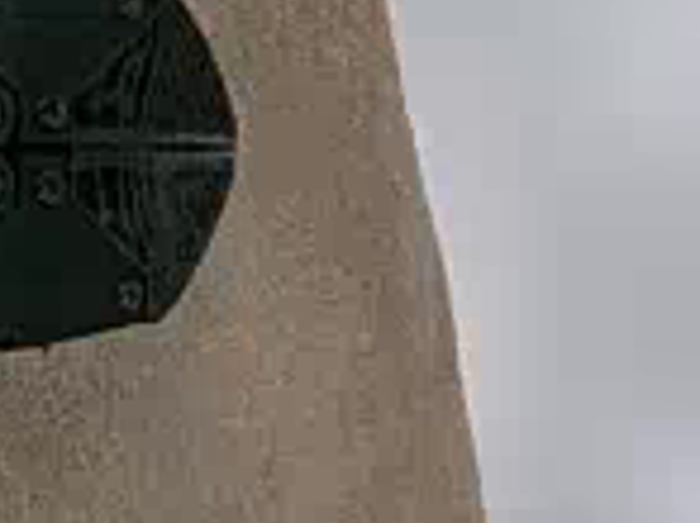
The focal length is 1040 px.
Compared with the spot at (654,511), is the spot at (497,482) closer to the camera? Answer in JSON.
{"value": true}
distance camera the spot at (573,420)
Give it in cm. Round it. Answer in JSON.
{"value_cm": 48}
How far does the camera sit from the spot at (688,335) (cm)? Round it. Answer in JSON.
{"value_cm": 55}
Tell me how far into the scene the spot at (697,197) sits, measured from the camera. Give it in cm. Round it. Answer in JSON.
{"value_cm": 54}
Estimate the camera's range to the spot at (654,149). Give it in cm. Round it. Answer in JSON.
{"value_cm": 50}
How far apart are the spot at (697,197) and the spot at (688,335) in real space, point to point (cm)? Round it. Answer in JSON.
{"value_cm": 8}
